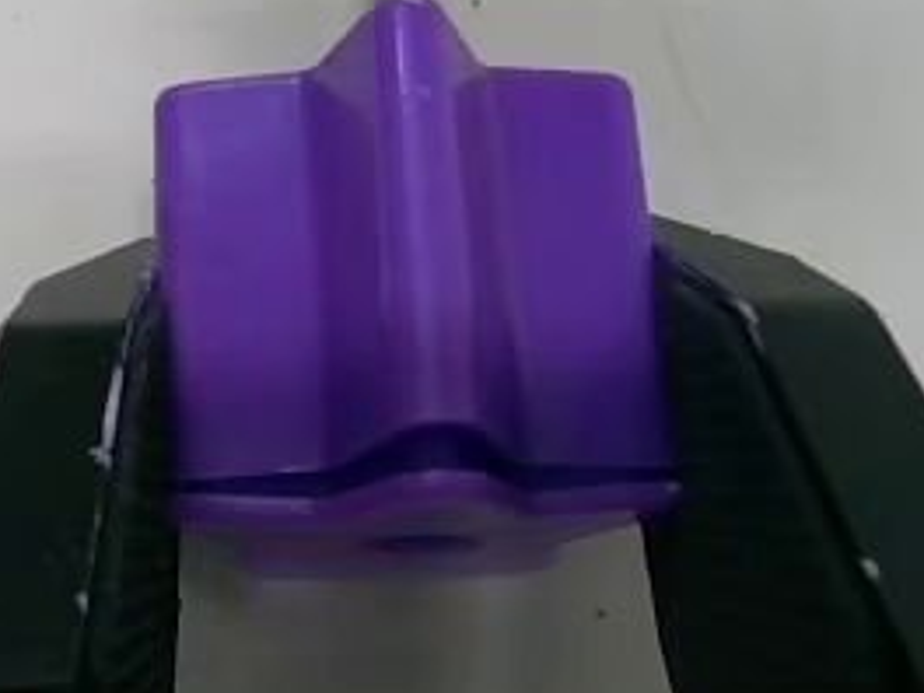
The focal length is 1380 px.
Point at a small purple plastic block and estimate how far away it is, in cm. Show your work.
Location: (407, 229)
Edge pixels: (169, 302), (648, 270)
Span in pixels = √((648 − 169)² + (302 − 270)²) = 480 px
Physical span ≈ 2.9 cm
Distance from the camera = focal length × physical span / span in pixels = 1380 × 2.9 / 480 = 8.3 cm
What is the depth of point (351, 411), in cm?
7.8
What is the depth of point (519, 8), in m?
0.12
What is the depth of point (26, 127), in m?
0.12
